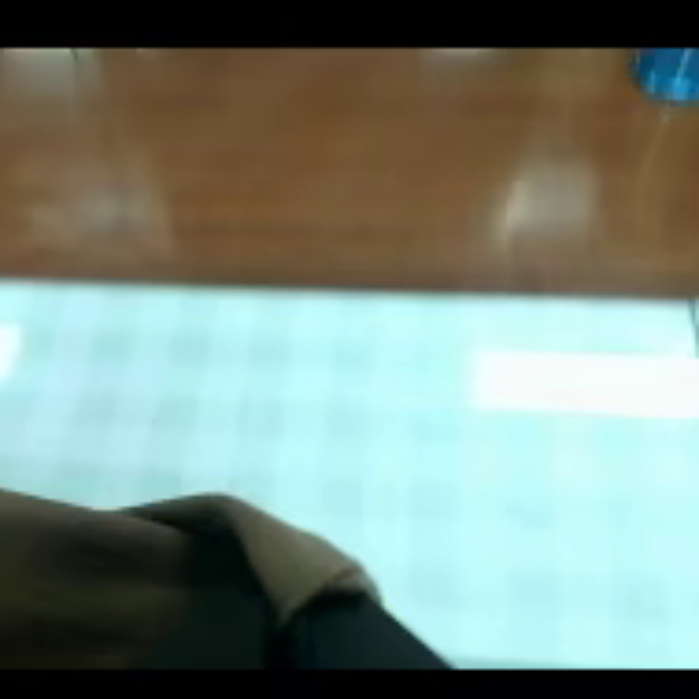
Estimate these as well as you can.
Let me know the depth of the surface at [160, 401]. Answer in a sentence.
The distance from the camera to the surface at [160, 401] comes out to 759 millimetres.

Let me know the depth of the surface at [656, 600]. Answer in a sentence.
The distance from the camera to the surface at [656, 600] comes out to 651 millimetres.

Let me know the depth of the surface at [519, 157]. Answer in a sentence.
The distance from the camera to the surface at [519, 157] comes out to 938 millimetres.

